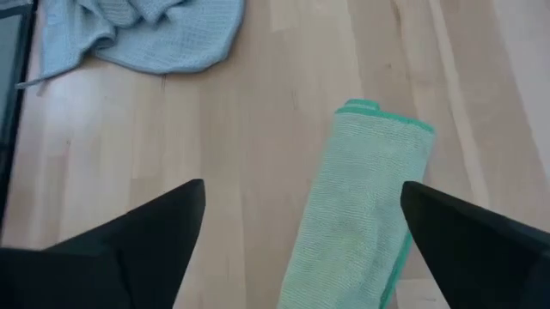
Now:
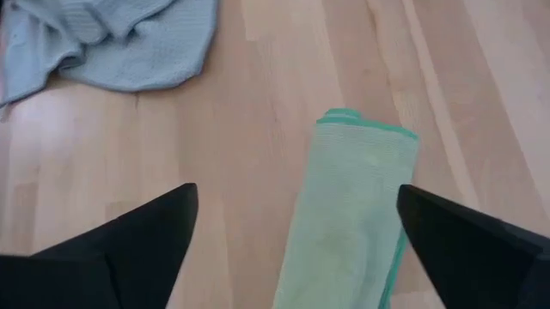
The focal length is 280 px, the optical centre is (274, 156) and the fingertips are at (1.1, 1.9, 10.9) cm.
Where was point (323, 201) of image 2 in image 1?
[338, 187]
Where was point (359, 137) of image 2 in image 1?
[377, 128]
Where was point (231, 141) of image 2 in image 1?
[251, 126]
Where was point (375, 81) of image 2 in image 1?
[396, 75]
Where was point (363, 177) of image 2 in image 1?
[378, 166]
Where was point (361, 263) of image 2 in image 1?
[371, 246]
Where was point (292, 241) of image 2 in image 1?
[305, 224]
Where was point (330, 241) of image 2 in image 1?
[342, 226]
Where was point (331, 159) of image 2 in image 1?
[348, 147]
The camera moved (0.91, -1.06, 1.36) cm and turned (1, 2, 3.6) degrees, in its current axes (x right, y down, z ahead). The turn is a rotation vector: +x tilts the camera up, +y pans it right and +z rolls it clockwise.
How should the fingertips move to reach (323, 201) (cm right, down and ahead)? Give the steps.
Match in image 1: (338, 187)
Lens distortion: small
With the camera's turn undone = (338, 187) rotated by (-1, -2, -3.6) degrees = (330, 188)
Parallax in y = 188 − 201 = -13 px
Pixels from centre = 188 − 156 = 32 px
Depth = (focal length × move down − pixels from centre × move ahead) ÷ parallax = (280 × (-1.06) − 32 × 1.36) ÷ (-13) = (-296.8 − 43.52) ÷ (-13) = -340.32 ÷ (-13) = 26.2 cm
Right of the camera = (x − centre x) × depth ÷ focal length = (323 − 274) × 26.2 ÷ 280 = 4.6 cm
Down from the camera = (y − centre y) × depth ÷ focal length = (201 − 156) × 26.2 ÷ 280 = 4.2 cm
From the fingertips = (right, down, depth) − fingertips = (4.6, 4.2, 26.2) − (1.1, 1.9, 10.9) = (3.5, 2.3, 15.3) cm
If I closed now, would that point be between the fingertips? no
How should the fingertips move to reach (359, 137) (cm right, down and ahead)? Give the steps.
Match in image 1: (377, 128)
Lens distortion: small
With the camera's turn undone = (377, 128) rotated by (-1, -2, -3.6) degrees = (364, 127)
Parallax in y = 127 − 137 = -10 px
Pixels from centre = 127 − 156 = -29 px
Depth = (focal length × move down − pixels from centre × move ahead) ÷ parallax = (280 × (-1.06) − (-29) × 1.36) ÷ (-10) = (-296.8 − (-39.44)) ÷ (-10) = -257.36 ÷ (-10) = 25.7 cm
Right of the camera = (x − centre x) × depth ÷ focal length = (359 − 274) × 25.7 ÷ 280 = 7.8 cm
Down from the camera = (y − centre y) × depth ÷ focal length = (137 − 156) × 25.7 ÷ 280 = -1.7 cm
From the fingertips = (right, down, depth) − fingertips = (7.8, -1.7, 25.7) − (1.1, 1.9, 10.9) = (6.7, -3.6, 14.8) cm
If I closed now, would that point be between the fingertips? no
